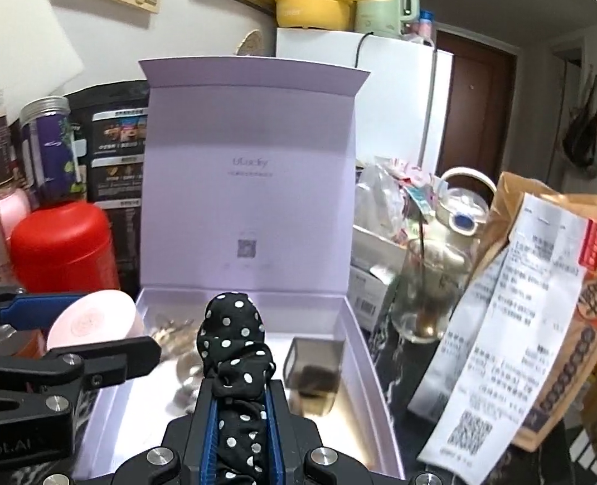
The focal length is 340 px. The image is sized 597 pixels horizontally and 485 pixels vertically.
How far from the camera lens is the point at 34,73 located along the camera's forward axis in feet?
0.986

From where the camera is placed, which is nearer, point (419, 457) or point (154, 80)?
point (419, 457)

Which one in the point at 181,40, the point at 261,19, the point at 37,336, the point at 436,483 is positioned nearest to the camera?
the point at 436,483

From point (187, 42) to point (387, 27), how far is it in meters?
0.559

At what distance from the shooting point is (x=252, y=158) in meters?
0.344

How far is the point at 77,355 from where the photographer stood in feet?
0.329

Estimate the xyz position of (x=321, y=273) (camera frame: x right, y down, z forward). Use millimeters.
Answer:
(25, 33, 362)

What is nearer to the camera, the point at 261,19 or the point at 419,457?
the point at 419,457

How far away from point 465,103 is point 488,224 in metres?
3.624

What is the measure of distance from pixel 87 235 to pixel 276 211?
18.4 cm

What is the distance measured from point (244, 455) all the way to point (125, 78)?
629 millimetres

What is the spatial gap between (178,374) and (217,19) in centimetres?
83.9

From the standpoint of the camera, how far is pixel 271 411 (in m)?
0.096

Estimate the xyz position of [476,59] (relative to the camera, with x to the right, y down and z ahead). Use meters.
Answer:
(1.932, -1.985, 2.913)

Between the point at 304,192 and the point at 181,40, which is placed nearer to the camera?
the point at 304,192

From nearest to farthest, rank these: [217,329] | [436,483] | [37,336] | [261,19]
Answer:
[436,483] → [217,329] → [37,336] → [261,19]

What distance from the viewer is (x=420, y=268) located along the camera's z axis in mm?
416

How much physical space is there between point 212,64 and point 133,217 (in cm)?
18.4

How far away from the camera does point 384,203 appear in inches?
18.40

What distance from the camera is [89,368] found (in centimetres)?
10.2

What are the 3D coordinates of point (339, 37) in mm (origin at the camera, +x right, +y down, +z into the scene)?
(138, -586, 849)

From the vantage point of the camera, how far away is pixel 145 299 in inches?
13.07

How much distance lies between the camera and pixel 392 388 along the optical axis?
329 millimetres
